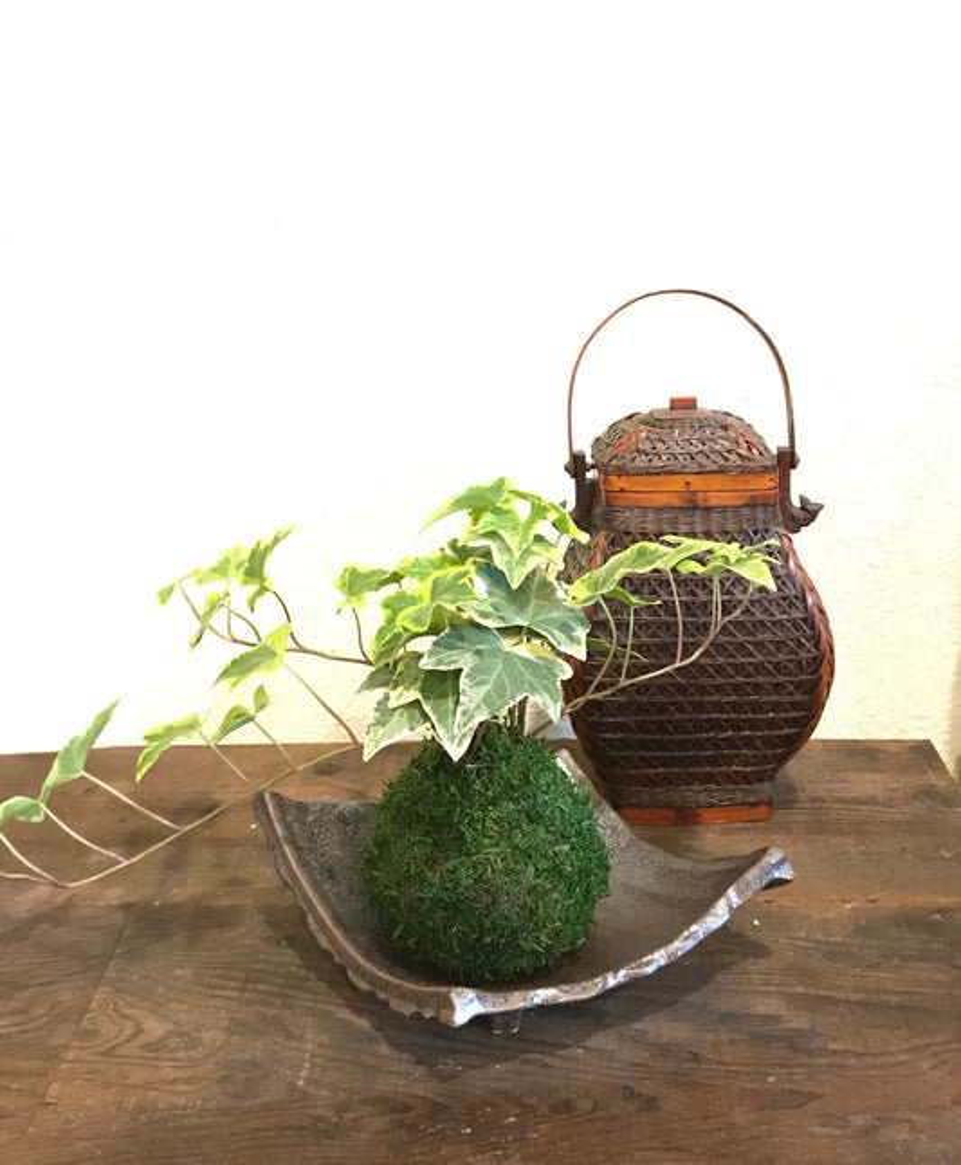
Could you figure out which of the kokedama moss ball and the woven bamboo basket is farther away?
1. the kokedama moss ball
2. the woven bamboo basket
2

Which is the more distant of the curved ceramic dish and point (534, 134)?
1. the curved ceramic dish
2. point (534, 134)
2

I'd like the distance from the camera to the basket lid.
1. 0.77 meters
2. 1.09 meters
1

